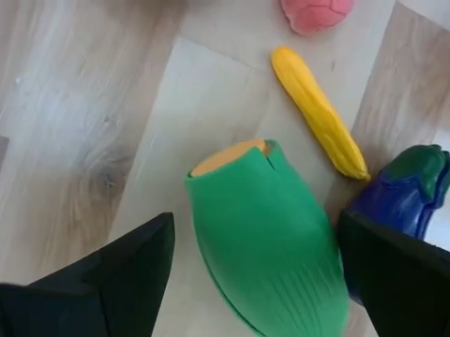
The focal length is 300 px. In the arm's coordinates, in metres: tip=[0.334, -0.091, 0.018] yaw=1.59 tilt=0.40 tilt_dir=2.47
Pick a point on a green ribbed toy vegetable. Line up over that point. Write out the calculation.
Green ribbed toy vegetable: at (268, 247)
Spot straight below the gripper: (255, 224)
Gap right in the picture ≈ -0.001 m
Gap up in the picture ≈ -0.005 m
Picture right, in the arm's axes = (cos(yaw), sin(yaw)) = (cos(1.59), sin(1.59)) = (-0.019, 1.000)
Picture up, in the arm's axes = (-sin(yaw), cos(yaw)) = (-1.000, -0.019)
Move = gap right × picture right + gap up × picture up = -0.001 × (-0.019, 1.000) + (-0.005) × (-1.000, -0.019) = (0.005, -0.001) m
New position = tip + move = (0.334, -0.091) + (0.005, -0.001) = (0.339, -0.092) m
Length of the move = √(0.005² + (-0.001)²) = 0.005 m
Already lined up (within 0.02 m)? 0.005 < 0.02, so yes
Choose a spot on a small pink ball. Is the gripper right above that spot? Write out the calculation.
Small pink ball: at (319, 14)
Spot straight below the gripper: (255, 224)
Gap right in the picture ≈ 0.028 m
Gap up in the picture ≈ 0.079 m
Picture right, in the arm's axes = (cos(yaw), sin(yaw)) = (cos(1.59), sin(1.59)) = (-0.019, 1.000)
Picture up, in the arm's axes = (-sin(yaw), cos(yaw)) = (-1.000, -0.019)
Move = gap right × picture right + gap up × picture up = 0.028 × (-0.019, 1.000) + 0.079 × (-1.000, -0.019) = (-0.080, 0.026) m
New position = tip + move = (0.334, -0.091) + (-0.080, 0.026) = (0.254, -0.065) m
Length of the move = √((-0.080)² + 0.026²) = 0.084 m
Lined up (within 0.02 m)? 0.084 ≥ 0.02, so no
